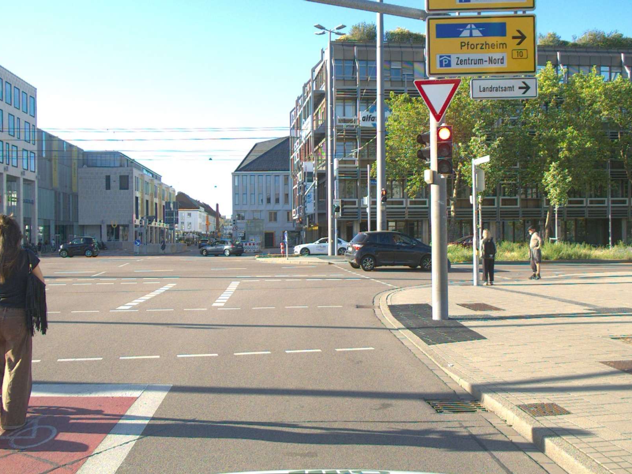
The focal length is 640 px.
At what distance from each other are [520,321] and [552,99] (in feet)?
169

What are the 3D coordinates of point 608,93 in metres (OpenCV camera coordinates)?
(25.67, -12.02, 56.27)

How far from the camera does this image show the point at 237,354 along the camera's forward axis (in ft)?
26.4

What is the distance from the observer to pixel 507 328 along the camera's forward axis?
32.7 ft

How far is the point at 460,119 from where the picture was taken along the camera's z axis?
185 feet

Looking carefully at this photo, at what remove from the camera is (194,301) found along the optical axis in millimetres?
14315

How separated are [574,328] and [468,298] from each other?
194 inches

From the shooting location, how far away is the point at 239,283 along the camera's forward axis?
19.6 metres

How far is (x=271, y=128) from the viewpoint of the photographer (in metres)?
34.1

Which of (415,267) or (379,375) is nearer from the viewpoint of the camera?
(379,375)

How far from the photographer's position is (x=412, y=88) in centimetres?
1131

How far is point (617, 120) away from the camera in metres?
61.2

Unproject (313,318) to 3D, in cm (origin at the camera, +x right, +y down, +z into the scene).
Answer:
(-4, 140, 1139)

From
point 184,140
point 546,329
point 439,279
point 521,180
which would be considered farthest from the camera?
point 521,180

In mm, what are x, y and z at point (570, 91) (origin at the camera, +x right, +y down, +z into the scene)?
(23071, -12534, 58130)

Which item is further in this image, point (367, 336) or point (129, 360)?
point (367, 336)

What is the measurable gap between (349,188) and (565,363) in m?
65.7

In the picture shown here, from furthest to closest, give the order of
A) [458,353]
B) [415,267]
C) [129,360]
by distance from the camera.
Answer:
[415,267] → [458,353] → [129,360]

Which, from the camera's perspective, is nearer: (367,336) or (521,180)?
(367,336)

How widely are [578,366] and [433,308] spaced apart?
581 centimetres

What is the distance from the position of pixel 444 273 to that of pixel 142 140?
20306 millimetres

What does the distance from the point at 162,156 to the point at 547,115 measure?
38509 millimetres

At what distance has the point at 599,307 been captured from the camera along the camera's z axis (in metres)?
12.3
